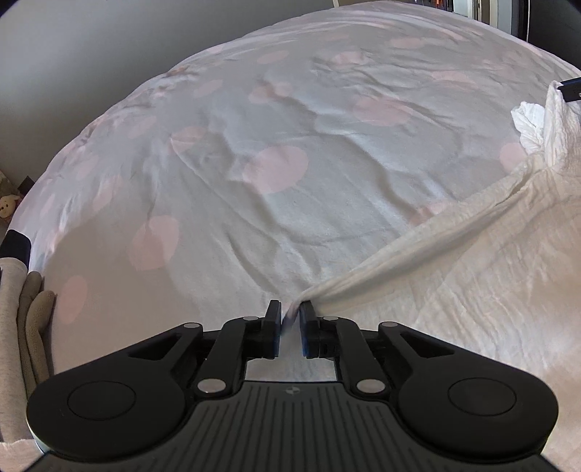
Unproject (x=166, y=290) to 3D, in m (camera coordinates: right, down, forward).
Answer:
(-0.115, 0.043, 0.229)

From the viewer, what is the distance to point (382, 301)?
6.70 inches

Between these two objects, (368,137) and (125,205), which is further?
(125,205)

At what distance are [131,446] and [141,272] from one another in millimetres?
246

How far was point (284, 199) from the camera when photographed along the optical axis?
0.250 metres

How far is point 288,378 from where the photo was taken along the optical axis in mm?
161

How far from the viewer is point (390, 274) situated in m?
0.174

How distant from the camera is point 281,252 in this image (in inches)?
8.71

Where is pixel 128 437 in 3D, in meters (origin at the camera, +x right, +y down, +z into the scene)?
(-0.034, 0.040, 0.037)

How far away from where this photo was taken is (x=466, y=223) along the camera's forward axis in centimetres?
17.1

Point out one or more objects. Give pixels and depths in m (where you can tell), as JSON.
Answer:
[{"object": "plush toy", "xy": [7, 210]}, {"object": "white garment", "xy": [472, 261], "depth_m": 0.169}]

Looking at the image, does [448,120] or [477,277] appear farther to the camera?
[448,120]

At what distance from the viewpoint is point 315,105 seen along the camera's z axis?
12.72 inches

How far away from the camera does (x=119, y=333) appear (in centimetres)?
21.6

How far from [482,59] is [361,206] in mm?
439

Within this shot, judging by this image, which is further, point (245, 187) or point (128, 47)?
point (128, 47)

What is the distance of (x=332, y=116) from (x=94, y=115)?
158.5 cm

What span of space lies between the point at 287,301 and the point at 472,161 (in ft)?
0.730
